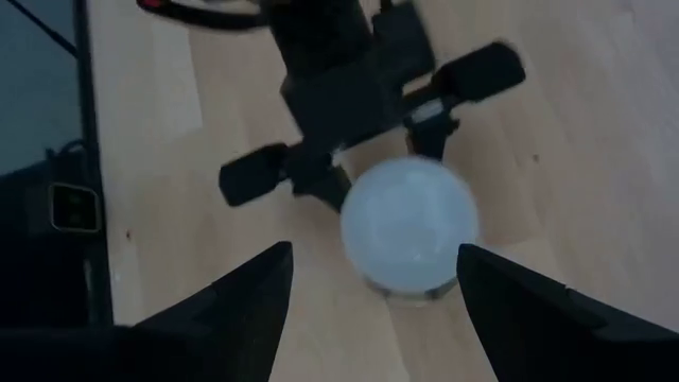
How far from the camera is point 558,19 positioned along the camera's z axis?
285mm

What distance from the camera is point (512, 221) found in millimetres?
261

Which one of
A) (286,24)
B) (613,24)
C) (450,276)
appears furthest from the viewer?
(613,24)

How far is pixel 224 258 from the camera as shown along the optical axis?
0.987 feet

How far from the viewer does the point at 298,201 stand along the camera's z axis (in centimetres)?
29.8

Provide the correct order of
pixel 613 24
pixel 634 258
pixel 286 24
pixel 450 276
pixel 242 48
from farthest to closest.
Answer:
pixel 242 48
pixel 613 24
pixel 634 258
pixel 286 24
pixel 450 276

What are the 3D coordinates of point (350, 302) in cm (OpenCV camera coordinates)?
(0.6, 8.7, 27.3)

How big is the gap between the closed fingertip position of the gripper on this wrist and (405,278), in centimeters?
4.0

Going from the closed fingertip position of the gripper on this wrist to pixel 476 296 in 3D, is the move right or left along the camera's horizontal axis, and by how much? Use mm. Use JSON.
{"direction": "right", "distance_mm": 26}

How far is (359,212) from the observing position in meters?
0.144

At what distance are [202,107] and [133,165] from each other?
0.089 m

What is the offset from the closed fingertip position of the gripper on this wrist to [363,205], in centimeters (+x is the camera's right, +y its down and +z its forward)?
(-0.2, -1.3, 3.5)

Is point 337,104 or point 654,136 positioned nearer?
point 337,104

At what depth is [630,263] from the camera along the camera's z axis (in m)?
0.240

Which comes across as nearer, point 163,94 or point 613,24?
point 613,24

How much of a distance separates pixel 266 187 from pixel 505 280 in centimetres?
15.5

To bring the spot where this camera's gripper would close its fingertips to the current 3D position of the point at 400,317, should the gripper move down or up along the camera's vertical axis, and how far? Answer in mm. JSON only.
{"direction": "down", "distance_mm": 77}

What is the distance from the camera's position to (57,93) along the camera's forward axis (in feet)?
1.233

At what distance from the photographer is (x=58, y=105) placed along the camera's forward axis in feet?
1.218

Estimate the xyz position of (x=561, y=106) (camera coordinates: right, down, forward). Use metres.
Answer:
(0.173, -0.068, 0.271)

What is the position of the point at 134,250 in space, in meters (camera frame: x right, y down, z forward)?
(-0.195, 0.054, 0.319)

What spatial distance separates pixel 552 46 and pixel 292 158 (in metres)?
0.238

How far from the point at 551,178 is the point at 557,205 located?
0.021 m

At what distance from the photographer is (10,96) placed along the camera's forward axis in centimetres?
39.0

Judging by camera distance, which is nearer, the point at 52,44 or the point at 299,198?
the point at 299,198

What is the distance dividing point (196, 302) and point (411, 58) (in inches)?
4.93
